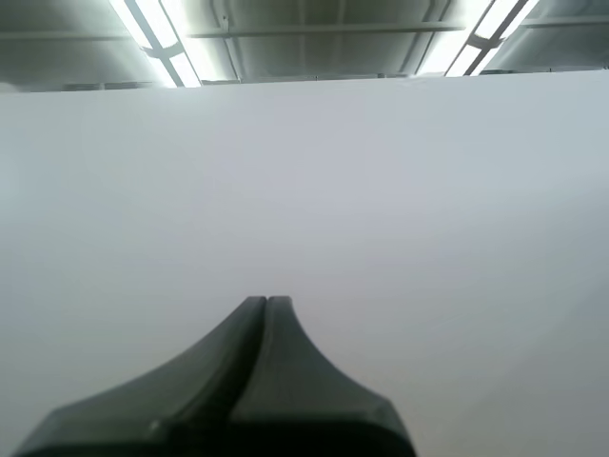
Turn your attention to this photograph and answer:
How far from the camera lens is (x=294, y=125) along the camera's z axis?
0.59 metres

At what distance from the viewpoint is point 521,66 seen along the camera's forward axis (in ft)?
7.50

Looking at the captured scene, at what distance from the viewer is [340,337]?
543 millimetres

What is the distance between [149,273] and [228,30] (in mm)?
1827

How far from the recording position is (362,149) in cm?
58.2

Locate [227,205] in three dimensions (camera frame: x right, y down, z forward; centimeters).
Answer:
(-12.7, -3.4, 56.7)

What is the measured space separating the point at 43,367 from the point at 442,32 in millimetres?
2125

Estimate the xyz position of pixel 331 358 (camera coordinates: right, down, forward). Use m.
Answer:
(0.030, 0.191, 0.539)

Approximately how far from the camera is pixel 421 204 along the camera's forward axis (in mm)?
571

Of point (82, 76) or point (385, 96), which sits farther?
point (82, 76)

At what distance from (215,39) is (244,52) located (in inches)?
7.12

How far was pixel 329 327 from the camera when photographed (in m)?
0.55

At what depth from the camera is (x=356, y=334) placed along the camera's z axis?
21.40 inches

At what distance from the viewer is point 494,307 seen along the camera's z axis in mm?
552

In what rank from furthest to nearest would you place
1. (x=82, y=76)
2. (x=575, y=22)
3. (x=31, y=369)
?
(x=82, y=76) > (x=575, y=22) > (x=31, y=369)

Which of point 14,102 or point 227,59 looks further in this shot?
point 227,59

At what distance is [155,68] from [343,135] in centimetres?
214.9
